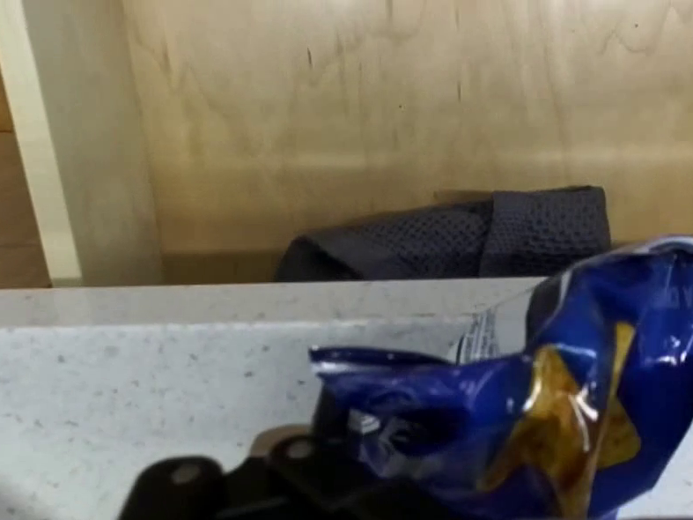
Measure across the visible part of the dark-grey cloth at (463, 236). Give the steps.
Actual size ≈ 16.1 cm
Endpoints: (289, 246), (609, 228)
Size in pixels = √((609 − 289)² + (246 − 228)²) = 321 px
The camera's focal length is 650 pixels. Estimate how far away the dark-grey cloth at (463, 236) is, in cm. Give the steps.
Distance from the camera = focal length × actual size ÷ size in pixels = 650 × 16.1 ÷ 321 = 32.6 cm
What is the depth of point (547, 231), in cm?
31.2
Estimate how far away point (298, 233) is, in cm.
34.7
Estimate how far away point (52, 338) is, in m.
0.197
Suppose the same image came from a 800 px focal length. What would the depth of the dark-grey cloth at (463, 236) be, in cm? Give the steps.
Distance from the camera = focal length × actual size ÷ size in pixels = 800 × 16.1 ÷ 321 = 40.1 cm
